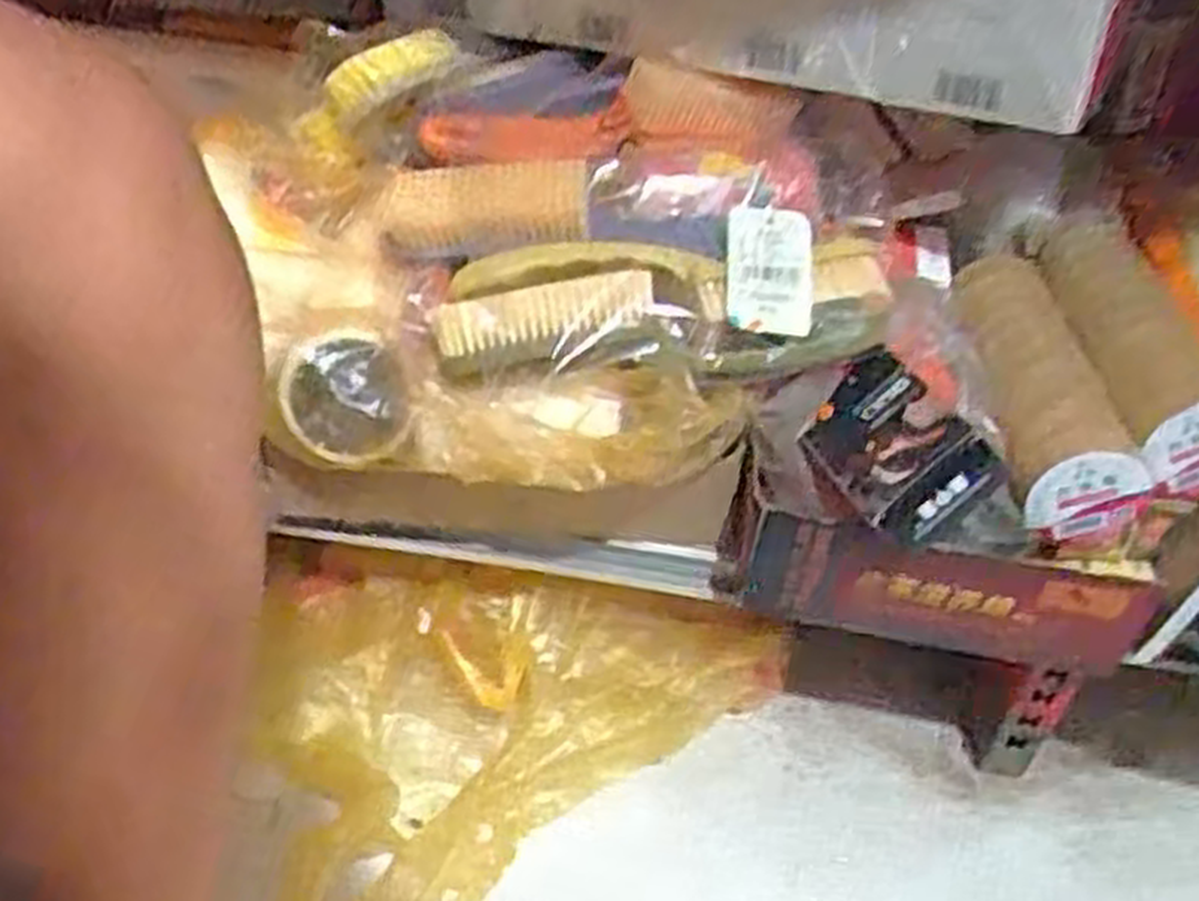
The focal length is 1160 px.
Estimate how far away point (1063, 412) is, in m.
0.568
